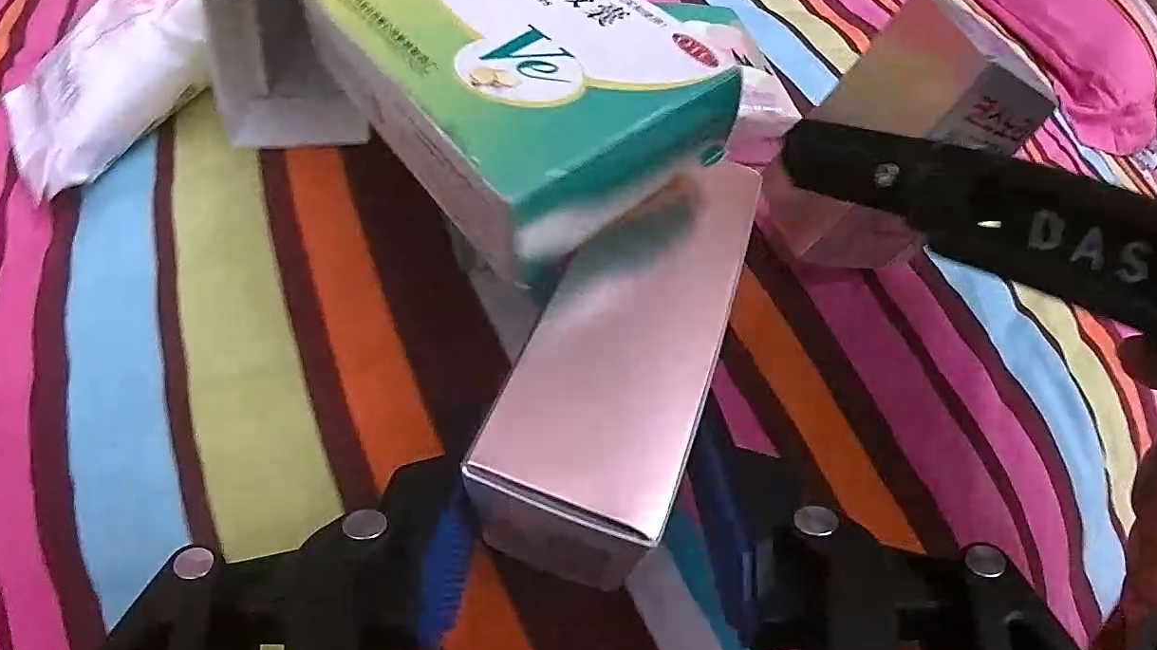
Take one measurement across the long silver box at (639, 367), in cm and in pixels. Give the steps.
True span ≈ 3.0 cm
Opposite edges: (533, 329), (706, 391)
Span in pixels = sqrt((706 - 533)^2 + (391 - 329)^2) = 184 px
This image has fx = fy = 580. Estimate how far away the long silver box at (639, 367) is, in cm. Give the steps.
Depth = focal length * true span / span in pixels = 580 * 3.0 / 184 = 9.5 cm
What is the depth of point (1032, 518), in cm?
13.4
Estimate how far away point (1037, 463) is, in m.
0.14
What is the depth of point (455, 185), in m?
0.10
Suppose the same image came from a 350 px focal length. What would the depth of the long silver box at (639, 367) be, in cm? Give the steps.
Depth = focal length * true span / span in pixels = 350 * 3.0 / 184 = 5.7 cm
